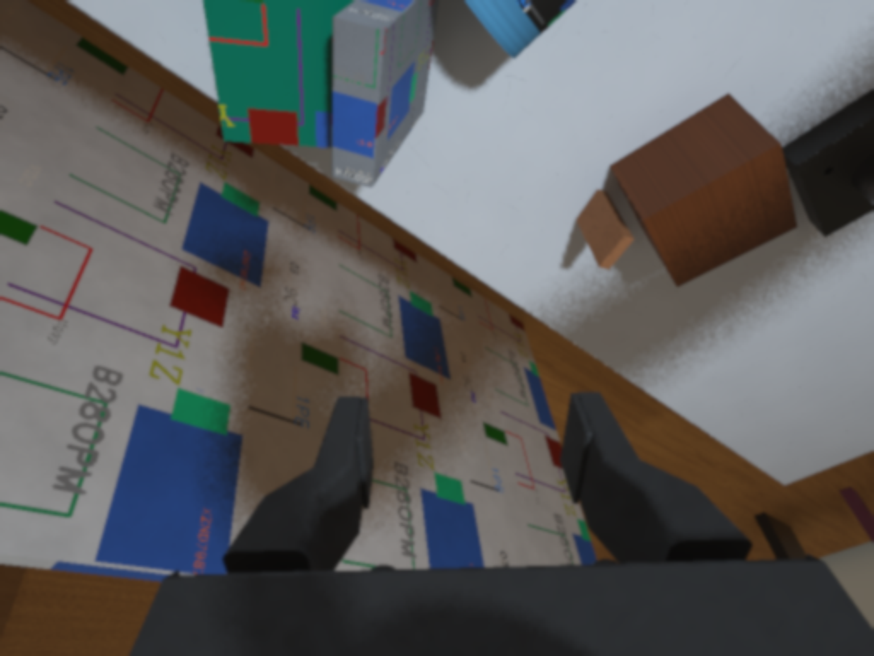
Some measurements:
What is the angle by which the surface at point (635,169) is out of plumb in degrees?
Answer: 0 deg
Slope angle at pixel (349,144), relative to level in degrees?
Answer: 23 deg
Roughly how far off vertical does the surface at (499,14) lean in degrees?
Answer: 88 deg
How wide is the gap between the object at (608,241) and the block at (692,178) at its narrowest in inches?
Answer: 0.3 inches
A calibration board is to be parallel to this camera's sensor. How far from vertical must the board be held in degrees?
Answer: 41 deg
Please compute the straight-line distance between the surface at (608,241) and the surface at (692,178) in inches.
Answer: 2.3 inches
